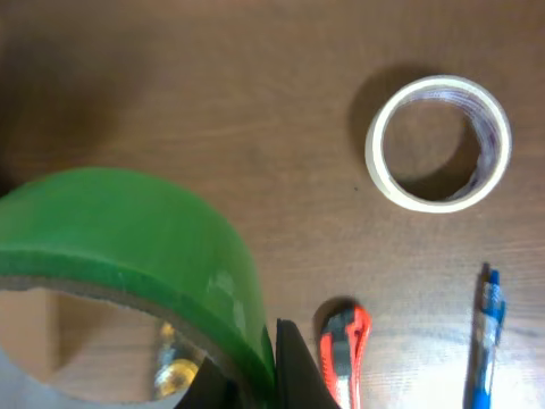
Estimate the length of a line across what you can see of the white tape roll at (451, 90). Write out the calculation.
Physical size ~ 9.1 cm
Opposite edges: (438, 76), (438, 213)
Size in pixels = 213 - 76 = 137 px
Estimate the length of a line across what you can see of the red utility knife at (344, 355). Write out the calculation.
Physical size ~ 3.1 cm
Opposite edges: (320, 353), (362, 358)
Size in pixels = sqrt((362 - 320)**2 + (358 - 353)**2) = 42 px
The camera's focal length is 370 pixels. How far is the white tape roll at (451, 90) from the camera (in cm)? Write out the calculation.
Distance from the camera = focal length * physical size / size in pixels = 370 * 9.1 / 137 = 24.6 cm
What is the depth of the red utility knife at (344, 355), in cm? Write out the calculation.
Distance from the camera = focal length * physical size / size in pixels = 370 * 3.1 / 42 = 27.3 cm
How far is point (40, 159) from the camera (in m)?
0.29
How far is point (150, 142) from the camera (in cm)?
28.4
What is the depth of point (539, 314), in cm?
26.8
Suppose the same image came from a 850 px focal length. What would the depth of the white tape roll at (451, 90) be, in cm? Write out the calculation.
Distance from the camera = focal length * physical size / size in pixels = 850 * 9.1 / 137 = 56.5 cm
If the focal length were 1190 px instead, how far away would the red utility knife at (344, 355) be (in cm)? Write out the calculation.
Distance from the camera = focal length * physical size / size in pixels = 1190 * 3.1 / 42 = 87.8 cm
